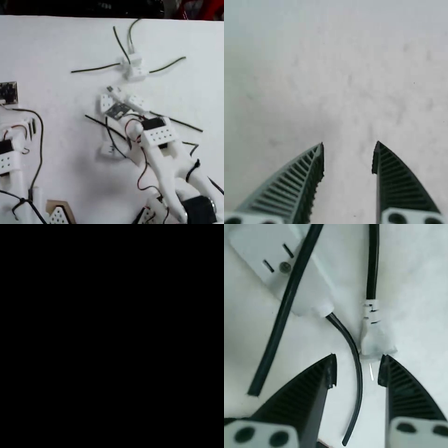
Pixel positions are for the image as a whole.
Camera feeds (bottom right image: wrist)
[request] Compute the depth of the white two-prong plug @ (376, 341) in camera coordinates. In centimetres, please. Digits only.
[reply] 13.5
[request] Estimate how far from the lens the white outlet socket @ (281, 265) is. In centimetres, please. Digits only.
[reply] 9.9
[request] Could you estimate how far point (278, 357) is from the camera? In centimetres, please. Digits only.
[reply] 14.8
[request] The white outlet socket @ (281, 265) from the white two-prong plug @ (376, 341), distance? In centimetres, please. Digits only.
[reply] 7.2
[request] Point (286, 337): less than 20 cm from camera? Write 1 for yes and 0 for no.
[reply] 1
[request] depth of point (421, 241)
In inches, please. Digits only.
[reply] 4.2
